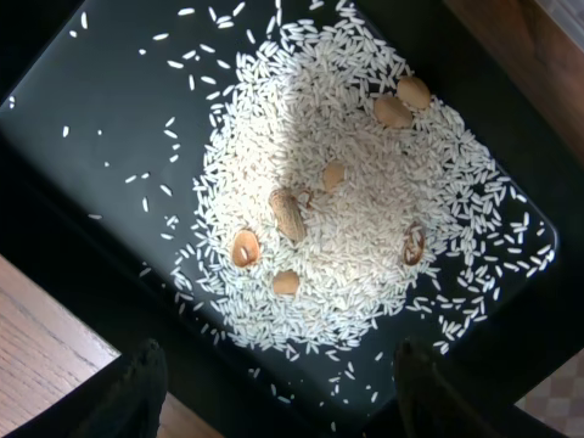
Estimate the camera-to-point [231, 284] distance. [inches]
7.9 inches

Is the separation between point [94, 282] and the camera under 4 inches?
No

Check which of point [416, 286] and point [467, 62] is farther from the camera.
Point [416, 286]

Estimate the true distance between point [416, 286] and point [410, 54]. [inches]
4.4 inches

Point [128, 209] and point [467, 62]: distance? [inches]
6.4 inches

